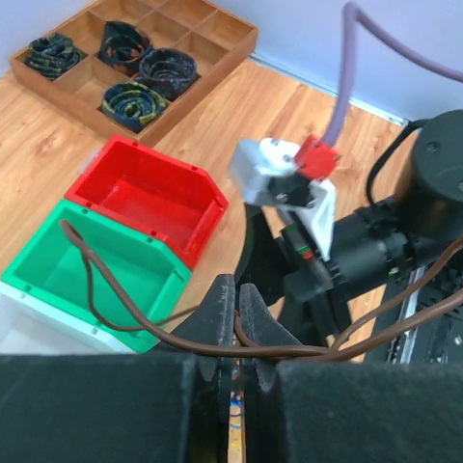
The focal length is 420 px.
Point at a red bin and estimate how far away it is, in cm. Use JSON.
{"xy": [148, 190], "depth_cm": 62.0}
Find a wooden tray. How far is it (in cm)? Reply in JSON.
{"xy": [187, 24], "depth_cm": 75.7}
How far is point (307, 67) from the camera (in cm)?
82.1
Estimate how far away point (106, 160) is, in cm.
55.7
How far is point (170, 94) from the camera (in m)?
0.651
